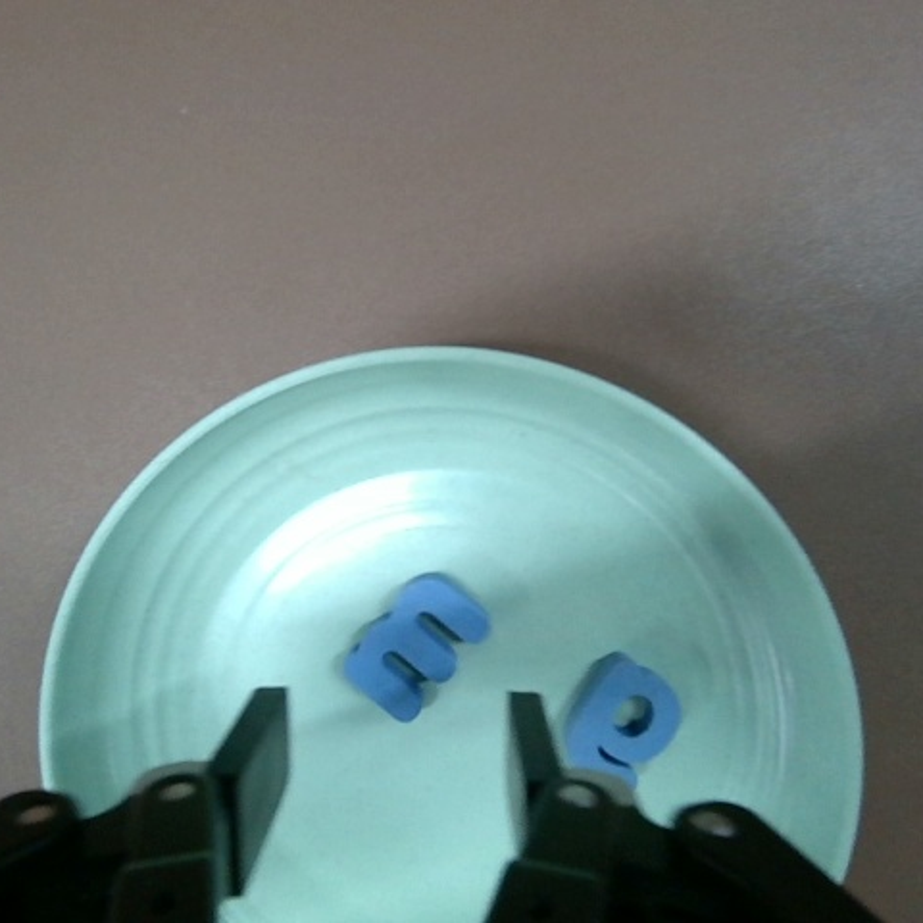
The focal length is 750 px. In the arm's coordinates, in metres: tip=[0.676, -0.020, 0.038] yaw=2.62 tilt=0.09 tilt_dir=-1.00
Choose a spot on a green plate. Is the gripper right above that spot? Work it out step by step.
Green plate: at (506, 472)
Where the gripper would land: (412, 701)
Error right in the image: about 0.026 m
Error up in the image: about 0.060 m
Image right, in the arm's axes = (cos(yaw), sin(yaw)) = (cos(2.62), sin(2.62)) = (-0.867, 0.498)
Image up, in the arm's axes = (-sin(yaw), cos(yaw)) = (-0.498, -0.867)
Move = error right * image right + error up * image up = 0.026 * (-0.867, 0.498) + 0.060 * (-0.498, -0.867) = (-0.052, -0.039) m
Target = tip + move = (0.676, -0.020) + (-0.052, -0.039) = (0.624, -0.059) m
Length of the move = sqrt((-0.052)^2 + (-0.039)^2) = 0.065 m
Lined up (within 0.02 m)? 0.065 >= 0.02, so no
